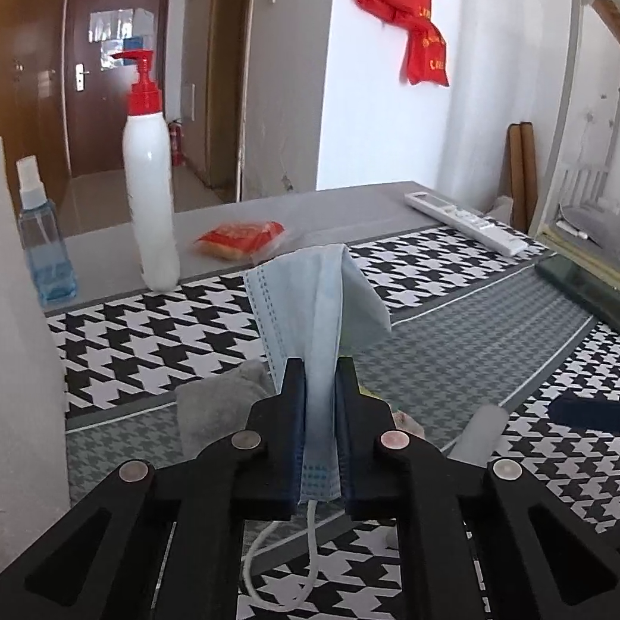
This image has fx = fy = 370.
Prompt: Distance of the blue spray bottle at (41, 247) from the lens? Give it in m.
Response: 0.240 metres

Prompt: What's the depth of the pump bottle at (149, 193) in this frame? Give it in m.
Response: 0.249 metres

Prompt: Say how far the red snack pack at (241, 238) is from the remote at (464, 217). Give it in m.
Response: 0.285 metres

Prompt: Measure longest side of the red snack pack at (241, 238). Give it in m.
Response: 0.083 metres

